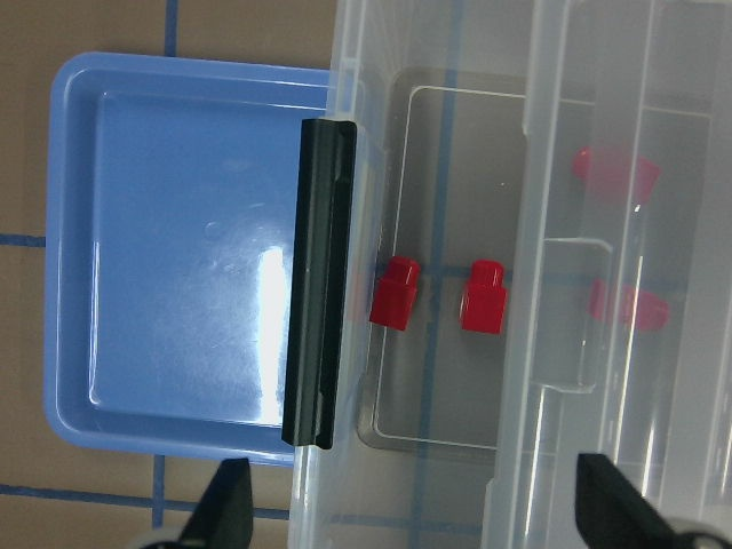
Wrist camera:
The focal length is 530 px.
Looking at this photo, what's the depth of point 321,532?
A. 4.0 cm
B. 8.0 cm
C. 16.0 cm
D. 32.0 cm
D. 32.0 cm
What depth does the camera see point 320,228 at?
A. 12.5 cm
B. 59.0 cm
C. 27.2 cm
C. 27.2 cm
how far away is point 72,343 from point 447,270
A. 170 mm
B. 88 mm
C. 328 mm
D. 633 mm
C. 328 mm
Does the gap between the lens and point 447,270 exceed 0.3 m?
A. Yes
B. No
A. Yes
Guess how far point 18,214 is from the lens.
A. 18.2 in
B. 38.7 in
A. 18.2 in
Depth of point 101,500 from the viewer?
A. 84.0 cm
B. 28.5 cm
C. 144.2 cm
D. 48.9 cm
D. 48.9 cm
